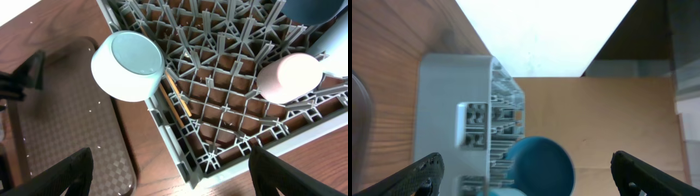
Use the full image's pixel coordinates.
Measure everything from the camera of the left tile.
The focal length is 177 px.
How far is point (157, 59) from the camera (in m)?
0.283
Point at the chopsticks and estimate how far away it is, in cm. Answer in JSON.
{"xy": [182, 102], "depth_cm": 36.0}
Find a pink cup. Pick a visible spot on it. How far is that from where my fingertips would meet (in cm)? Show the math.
Where the fingertips would meet: pixel (172, 162), depth: about 9.5 cm
Pink cup: pixel (288, 76), depth: about 24.6 cm
Ahead = object depth - fingertip depth = 24.6 - 9.5 = 15.1 cm
Right of the fingertips: about 16.2 cm
Down from the fingertips: about -6.4 cm
Straight-line distance = sqrt(ahead^2 + right^2 + down^2) = sqrt(15.1^2 + 16.2^2 + (-6.4)^2) = 23.1 cm
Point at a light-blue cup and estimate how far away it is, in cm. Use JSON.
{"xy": [128, 64], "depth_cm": 24.9}
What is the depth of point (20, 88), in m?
0.347
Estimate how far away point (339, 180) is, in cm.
30.7
